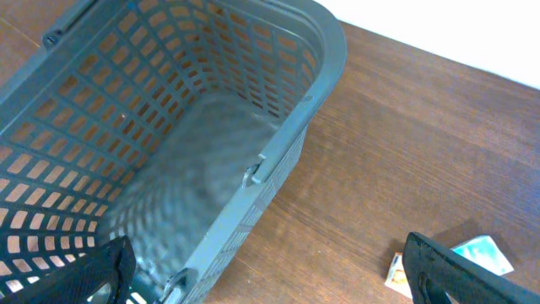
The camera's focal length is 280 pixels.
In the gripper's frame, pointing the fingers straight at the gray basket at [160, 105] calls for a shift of 18.8 cm to the left and 6.0 cm down.
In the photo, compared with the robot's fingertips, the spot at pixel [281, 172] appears higher.
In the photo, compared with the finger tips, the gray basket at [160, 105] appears higher.
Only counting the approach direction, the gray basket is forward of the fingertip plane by 38.3 cm.
